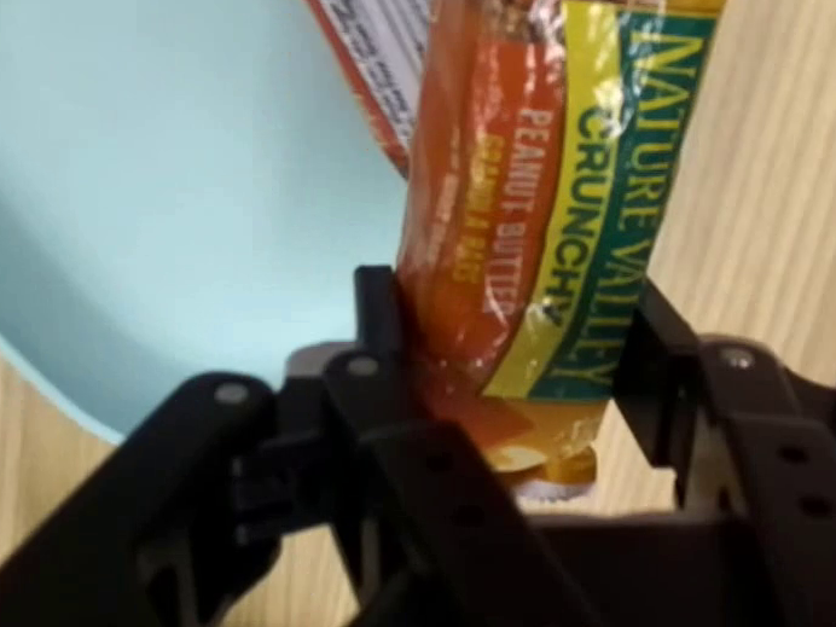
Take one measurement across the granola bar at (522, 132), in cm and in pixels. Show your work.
Actual size ≈ 3.9 cm
Opposite edges: (416, 120), (680, 152)
Size in the image = √((680 − 416)² + (152 − 120)²) = 266 px
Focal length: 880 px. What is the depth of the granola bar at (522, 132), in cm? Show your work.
Depth = focal length × actual size / size in the image = 880 × 3.9 / 266 = 12.9 cm
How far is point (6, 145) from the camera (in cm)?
23.8
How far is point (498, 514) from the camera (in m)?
0.09
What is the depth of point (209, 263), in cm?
24.8
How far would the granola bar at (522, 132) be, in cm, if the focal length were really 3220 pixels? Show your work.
Depth = focal length × actual size / size in the image = 3220 × 3.9 / 266 = 47.2 cm
